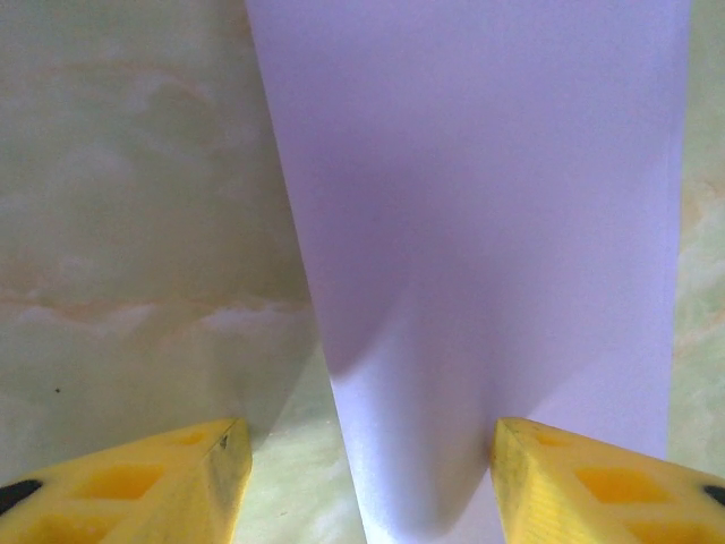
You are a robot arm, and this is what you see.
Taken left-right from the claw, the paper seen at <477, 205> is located 0.022 m to the right.
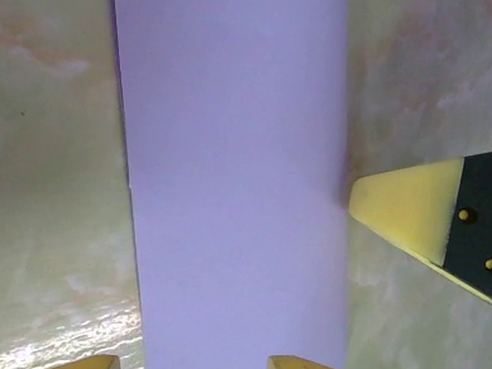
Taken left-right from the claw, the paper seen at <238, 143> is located 0.015 m to the right.
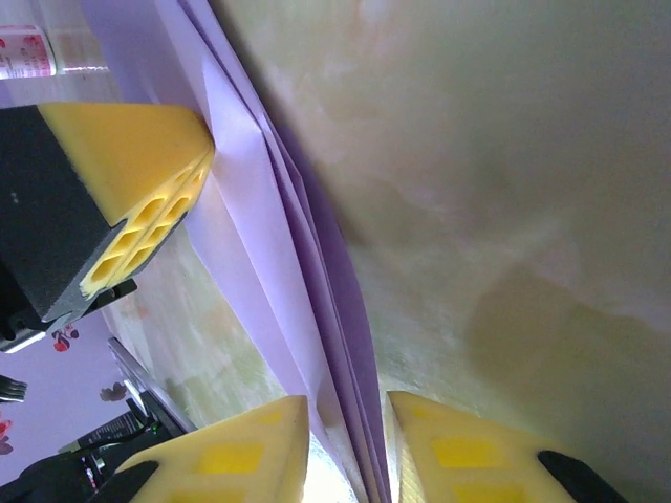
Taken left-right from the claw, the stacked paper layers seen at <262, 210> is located 0.021 m to the left.
